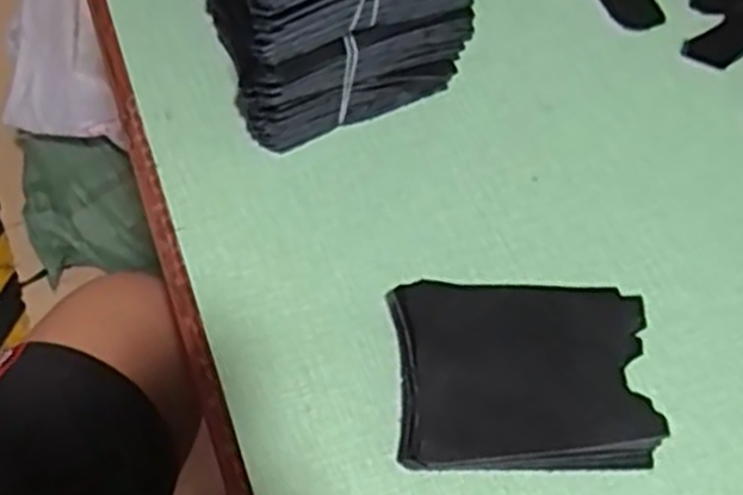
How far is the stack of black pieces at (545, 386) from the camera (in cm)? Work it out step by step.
Opposite edges: (400, 422), (667, 422)
True span ≈ 14.1 cm
Apparent span = 667 - 400 = 267 px
Focal length ≈ 850 px
Depth = focal length · true span / apparent span = 850 · 14.1 / 267 = 44.9 cm
